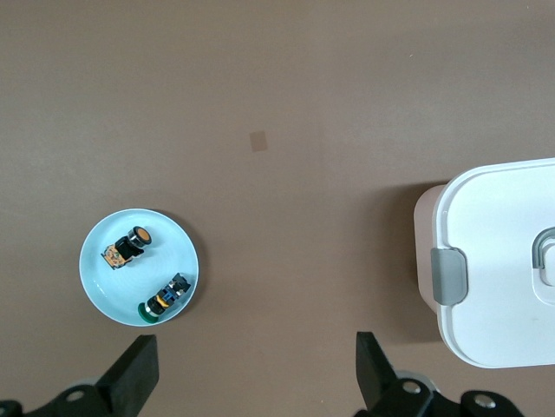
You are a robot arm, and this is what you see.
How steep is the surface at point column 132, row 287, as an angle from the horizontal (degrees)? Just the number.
2
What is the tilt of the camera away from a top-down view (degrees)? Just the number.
4
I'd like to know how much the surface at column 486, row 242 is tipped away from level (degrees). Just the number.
2
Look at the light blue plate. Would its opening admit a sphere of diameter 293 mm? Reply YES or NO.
NO.
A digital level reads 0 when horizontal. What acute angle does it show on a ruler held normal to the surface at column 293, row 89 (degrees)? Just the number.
90
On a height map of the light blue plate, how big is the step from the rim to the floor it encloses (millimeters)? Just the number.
16
